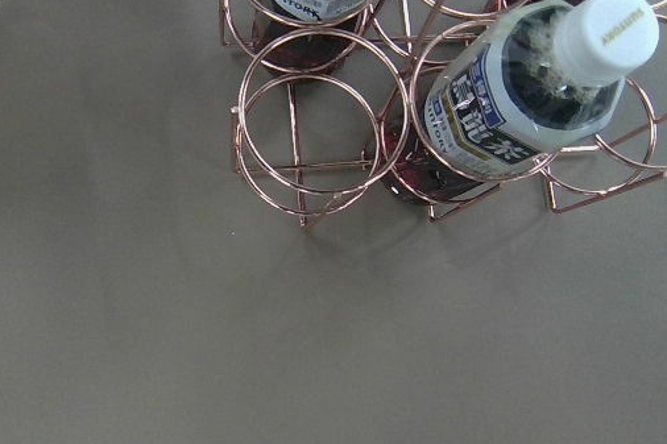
Operator: Let's figure out how wide the bottle at pixel (534, 87) is. Answer in centimeters. Digits only.
Robot: 5.8
Operator: How far off is the bottle at pixel (534, 87) from whoever took this picture in centimeters? Digits only.
Robot: 23.7
Operator: Along whichever side is longest, how long is the bottle at pixel (534, 87) in centimeters? Digits only.
Robot: 11.5
